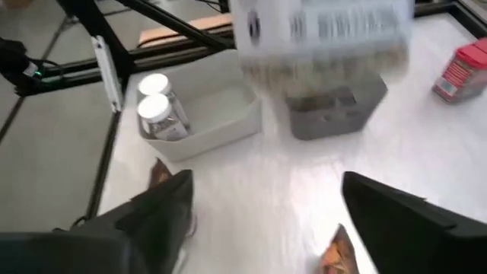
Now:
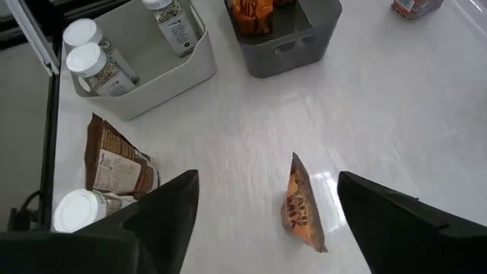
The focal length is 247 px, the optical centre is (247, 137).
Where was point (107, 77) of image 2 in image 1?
[167, 123]
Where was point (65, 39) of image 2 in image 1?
[140, 88]
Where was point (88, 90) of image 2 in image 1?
[148, 132]
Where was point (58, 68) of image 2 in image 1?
[122, 107]
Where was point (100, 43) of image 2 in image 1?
[167, 94]
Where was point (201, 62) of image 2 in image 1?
[250, 120]
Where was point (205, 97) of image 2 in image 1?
[248, 150]
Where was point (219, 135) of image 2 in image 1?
[258, 189]
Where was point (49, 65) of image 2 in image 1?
[114, 103]
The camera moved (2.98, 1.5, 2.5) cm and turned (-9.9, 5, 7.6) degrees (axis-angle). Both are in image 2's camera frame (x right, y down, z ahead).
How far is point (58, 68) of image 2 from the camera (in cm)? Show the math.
Same point in image 1: (122, 107)
Lens distortion: small
With the camera's turn undone = (122, 107) rotated by (9.9, -5, -7.6) degrees = (83, 80)
Shift in x = 83 - 58 = 25 px
Pixels from centre = 83 - 247 = -164 px
Depth = (focal length * move right - pixels from centre * move ahead) / shift = (247 * 2.98 - (-164) * 2.5) / 25 = (736.06 - (-410)) / 25 = 1146.06 / 25 = 45.8 cm
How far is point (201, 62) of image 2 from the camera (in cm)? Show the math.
Same point in image 1: (250, 120)
Lens distortion: small
With the camera's turn undone = (250, 120) rotated by (9.9, -5, -7.6) degrees = (223, 77)
Shift in x = 223 - 201 = 22 px
Pixels from centre = 223 - 247 = -24 px
Depth = (focal length * move right - pixels from centre * move ahead) / shift = (247 * 2.98 - (-24) * 2.5) / 22 = (736.06 - (-60)) / 22 = 796.06 / 22 = 36.2 cm
